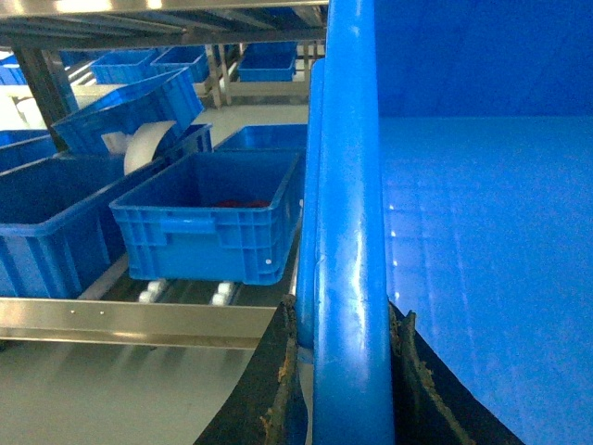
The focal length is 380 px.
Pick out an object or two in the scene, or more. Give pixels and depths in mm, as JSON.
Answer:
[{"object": "blue crate", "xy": [209, 227], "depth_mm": 618}]

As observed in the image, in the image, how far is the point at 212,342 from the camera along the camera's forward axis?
624 millimetres

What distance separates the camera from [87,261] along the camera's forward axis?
0.692 m

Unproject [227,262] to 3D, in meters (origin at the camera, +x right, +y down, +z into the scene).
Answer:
(-0.137, 0.058, 0.667)

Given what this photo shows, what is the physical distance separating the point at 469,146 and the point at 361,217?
239 mm

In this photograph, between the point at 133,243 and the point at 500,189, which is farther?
the point at 133,243

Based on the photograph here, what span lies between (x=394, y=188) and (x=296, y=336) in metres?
0.212

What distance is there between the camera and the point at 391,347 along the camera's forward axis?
79mm

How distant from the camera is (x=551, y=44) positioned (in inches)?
10.10

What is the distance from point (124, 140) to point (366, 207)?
1.115m

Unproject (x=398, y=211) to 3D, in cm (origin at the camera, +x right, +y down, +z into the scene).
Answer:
(6.8, -1.3, 27.0)

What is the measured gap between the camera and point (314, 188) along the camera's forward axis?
0.099 meters

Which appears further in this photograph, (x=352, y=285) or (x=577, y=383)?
(x=577, y=383)

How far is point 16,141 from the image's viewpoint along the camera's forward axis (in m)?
1.300

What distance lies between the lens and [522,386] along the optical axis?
0.698 feet

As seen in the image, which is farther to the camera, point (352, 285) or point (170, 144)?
point (170, 144)

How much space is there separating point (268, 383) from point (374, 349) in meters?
0.022

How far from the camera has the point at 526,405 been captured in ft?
0.675
